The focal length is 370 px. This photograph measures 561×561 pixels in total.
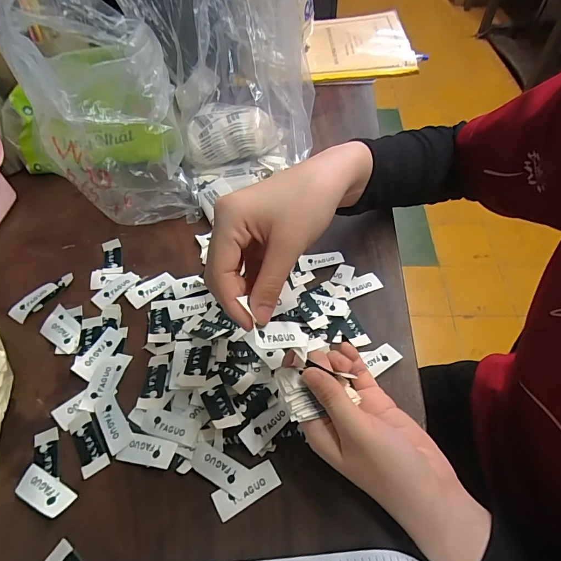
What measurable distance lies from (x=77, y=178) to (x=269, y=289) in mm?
258

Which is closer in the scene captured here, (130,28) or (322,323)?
(322,323)

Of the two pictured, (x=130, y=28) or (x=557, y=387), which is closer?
(x=557, y=387)

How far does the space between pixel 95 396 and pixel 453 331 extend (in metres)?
1.054

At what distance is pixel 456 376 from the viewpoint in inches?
20.02

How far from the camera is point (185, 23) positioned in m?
0.438

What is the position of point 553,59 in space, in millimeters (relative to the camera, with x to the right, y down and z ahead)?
(1153, -933, 1543)

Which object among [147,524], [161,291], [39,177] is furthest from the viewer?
[39,177]

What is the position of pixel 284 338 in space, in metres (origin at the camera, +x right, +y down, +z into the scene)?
(0.003, 0.039, 0.251)

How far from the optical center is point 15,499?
0.909ft

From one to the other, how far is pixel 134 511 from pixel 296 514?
115mm

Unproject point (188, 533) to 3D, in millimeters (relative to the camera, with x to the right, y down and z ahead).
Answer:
(-63, 173, 258)

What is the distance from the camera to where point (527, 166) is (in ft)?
1.004

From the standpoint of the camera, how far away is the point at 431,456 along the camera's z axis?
25.1 centimetres

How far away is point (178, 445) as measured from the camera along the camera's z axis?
0.288m

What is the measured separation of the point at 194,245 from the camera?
0.405 meters

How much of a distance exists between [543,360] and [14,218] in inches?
21.84

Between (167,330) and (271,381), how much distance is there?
0.109m

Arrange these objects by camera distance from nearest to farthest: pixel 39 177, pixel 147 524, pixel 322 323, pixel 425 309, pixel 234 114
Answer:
pixel 147 524 → pixel 322 323 → pixel 234 114 → pixel 39 177 → pixel 425 309

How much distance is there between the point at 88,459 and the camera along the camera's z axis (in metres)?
0.289

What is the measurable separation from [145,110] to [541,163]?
322mm

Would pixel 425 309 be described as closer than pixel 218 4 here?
No

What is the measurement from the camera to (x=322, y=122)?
1.723 ft
